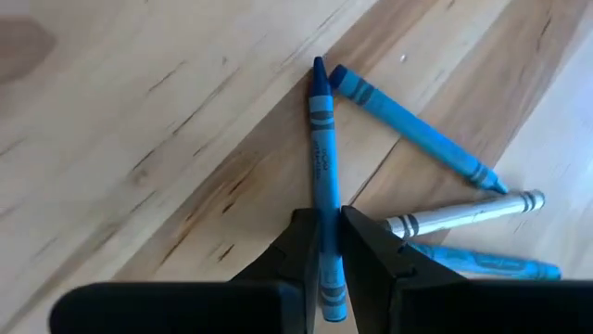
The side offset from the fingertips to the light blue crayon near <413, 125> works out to 0.024m to the right.
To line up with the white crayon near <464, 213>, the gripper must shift right.
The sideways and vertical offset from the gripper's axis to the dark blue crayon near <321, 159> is 0.005m to the left and 0.027m up.
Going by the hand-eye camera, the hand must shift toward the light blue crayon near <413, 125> up.
